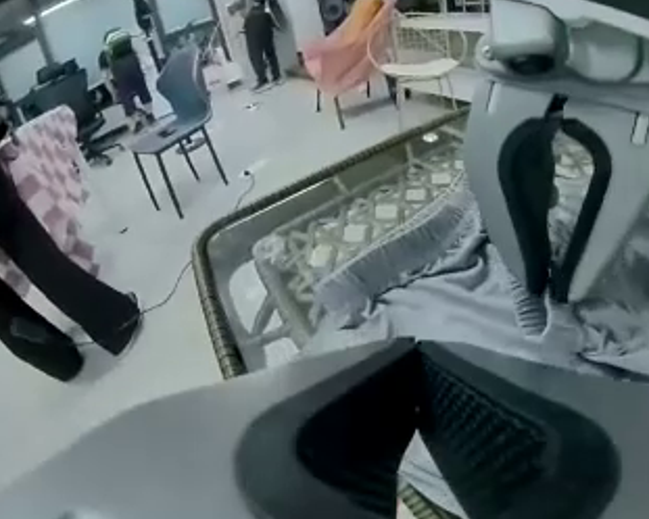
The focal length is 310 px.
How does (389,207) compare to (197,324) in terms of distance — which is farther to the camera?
(197,324)

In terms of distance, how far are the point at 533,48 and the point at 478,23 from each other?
6.592 feet

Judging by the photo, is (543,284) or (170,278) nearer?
(543,284)

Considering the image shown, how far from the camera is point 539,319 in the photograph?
0.458 feet

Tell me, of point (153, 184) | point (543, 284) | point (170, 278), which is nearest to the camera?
point (543, 284)

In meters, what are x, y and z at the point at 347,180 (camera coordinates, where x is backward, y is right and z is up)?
(-0.352, 0.024, 0.090)

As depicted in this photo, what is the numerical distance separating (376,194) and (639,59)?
0.888 ft

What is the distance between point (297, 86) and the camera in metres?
3.448

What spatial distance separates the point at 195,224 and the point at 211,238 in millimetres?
1567

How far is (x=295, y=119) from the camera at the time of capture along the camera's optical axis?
8.499ft

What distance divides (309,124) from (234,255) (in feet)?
7.830

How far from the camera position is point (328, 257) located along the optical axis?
0.895 feet

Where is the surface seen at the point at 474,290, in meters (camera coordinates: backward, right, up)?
(-0.181, 0.091, -0.022)

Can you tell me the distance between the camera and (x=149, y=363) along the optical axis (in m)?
1.166

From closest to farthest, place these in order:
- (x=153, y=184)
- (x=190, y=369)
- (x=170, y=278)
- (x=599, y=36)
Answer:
1. (x=599, y=36)
2. (x=190, y=369)
3. (x=170, y=278)
4. (x=153, y=184)

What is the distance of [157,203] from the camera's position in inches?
79.84

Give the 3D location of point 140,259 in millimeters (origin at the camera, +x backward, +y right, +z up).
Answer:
(-1649, -969, -31)

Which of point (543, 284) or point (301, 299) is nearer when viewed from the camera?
point (543, 284)

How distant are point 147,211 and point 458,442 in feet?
7.640

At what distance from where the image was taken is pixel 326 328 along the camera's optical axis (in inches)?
8.23

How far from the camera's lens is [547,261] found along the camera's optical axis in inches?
5.35

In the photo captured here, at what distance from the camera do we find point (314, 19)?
12.898 ft

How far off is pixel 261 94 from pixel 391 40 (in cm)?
209.0
